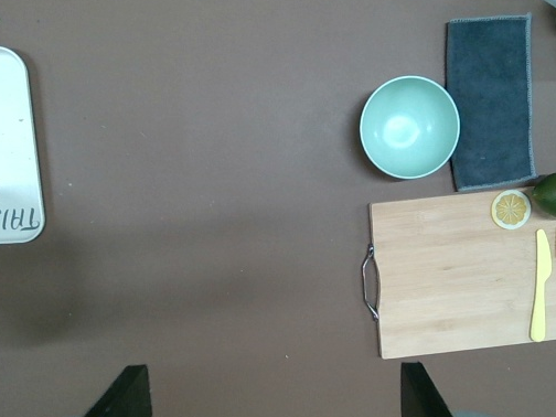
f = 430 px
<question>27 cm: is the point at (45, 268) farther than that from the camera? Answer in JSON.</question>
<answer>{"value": true}</answer>
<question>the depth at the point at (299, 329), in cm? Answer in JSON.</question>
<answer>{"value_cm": 63.5}</answer>
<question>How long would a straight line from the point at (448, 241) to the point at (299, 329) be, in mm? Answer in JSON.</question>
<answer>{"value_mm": 255}</answer>
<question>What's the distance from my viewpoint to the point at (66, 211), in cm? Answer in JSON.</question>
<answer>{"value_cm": 62.3}</answer>
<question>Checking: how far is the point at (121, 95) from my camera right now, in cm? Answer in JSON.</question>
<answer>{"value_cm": 60.4}</answer>
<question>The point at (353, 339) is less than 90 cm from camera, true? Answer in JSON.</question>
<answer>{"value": true}</answer>
